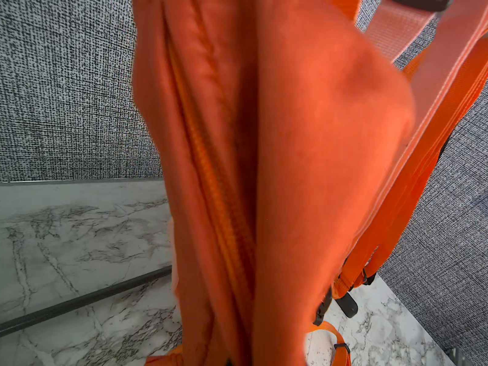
the strap at 341,351 sideways distance from gripper = 15.0 cm to the right
wrist image vertical delta from the tool axis to the strap at 341,351 = 34.6 cm down
forward distance from fingertips along the gripper's axis to the strap at 341,351 = 15.0 cm
